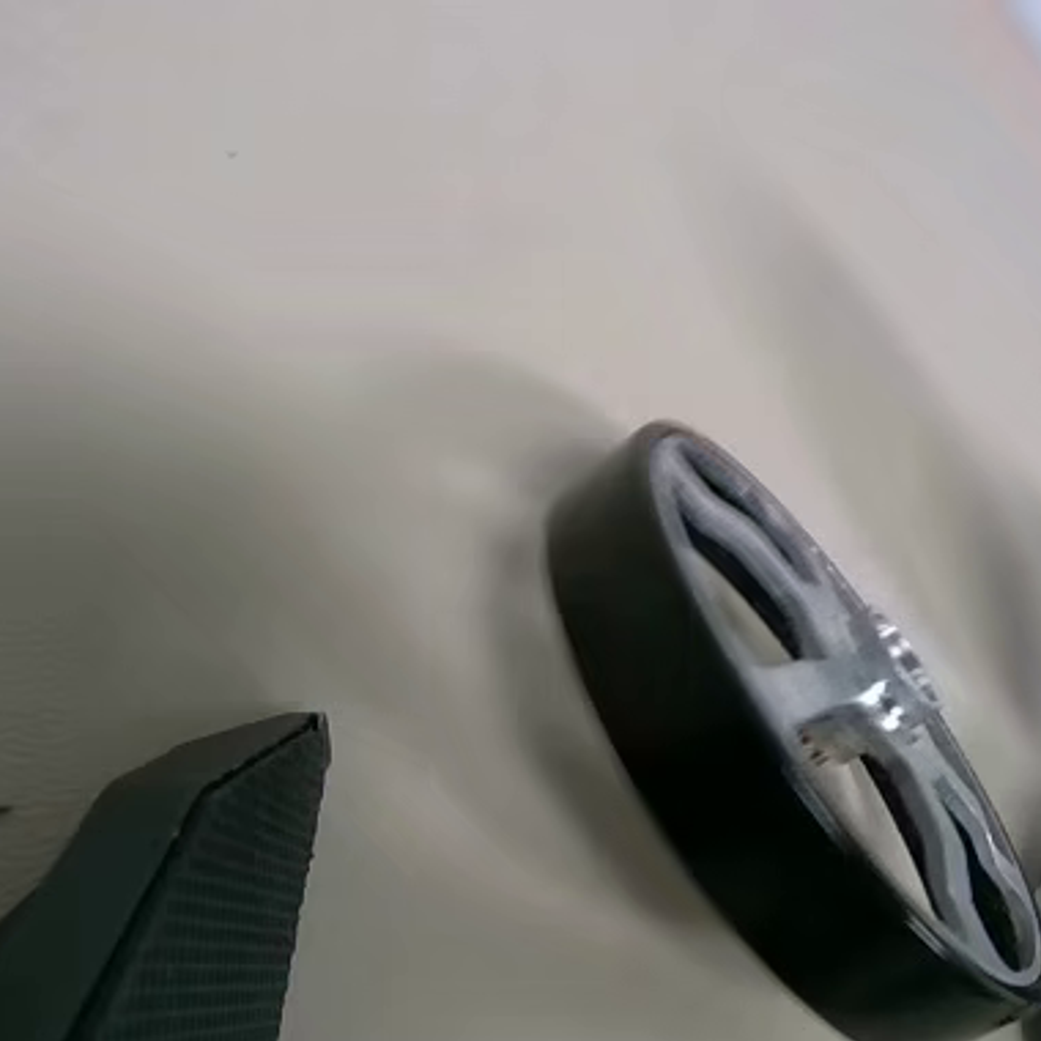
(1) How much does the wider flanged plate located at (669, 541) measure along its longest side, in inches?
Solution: I'd guess 3.1 in.
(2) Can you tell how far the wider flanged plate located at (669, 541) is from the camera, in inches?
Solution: Estimated at 4.7 in.
